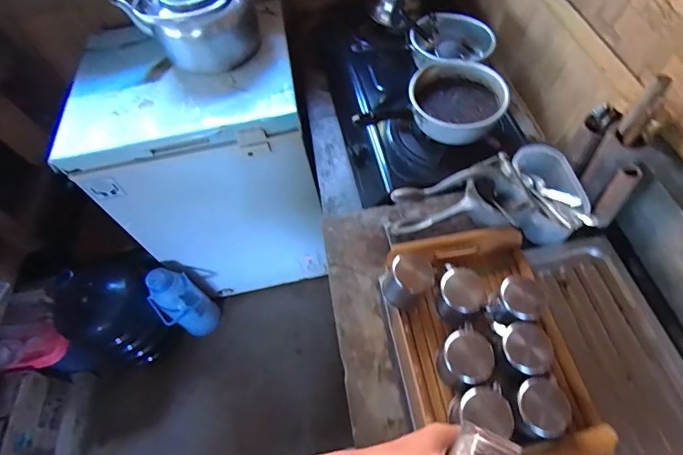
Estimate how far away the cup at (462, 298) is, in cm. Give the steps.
Endpoints: (460, 266), (460, 324)
Real size ≈ 8.7 cm
Apparent size = 324 - 266 = 58 px
Focal length ≈ 410 px
Depth = focal length × real size / apparent size = 410 × 8.7 / 58 = 61.5 cm
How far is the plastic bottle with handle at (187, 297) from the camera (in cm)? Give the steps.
Endpoints: (147, 272), (210, 333)
Real size ≈ 30.0 cm
Apparent size = √((210 - 147)² + (333 - 272)²) = 88 px
Depth = focal length × real size / apparent size = 410 × 30.0 / 88 = 139.8 cm
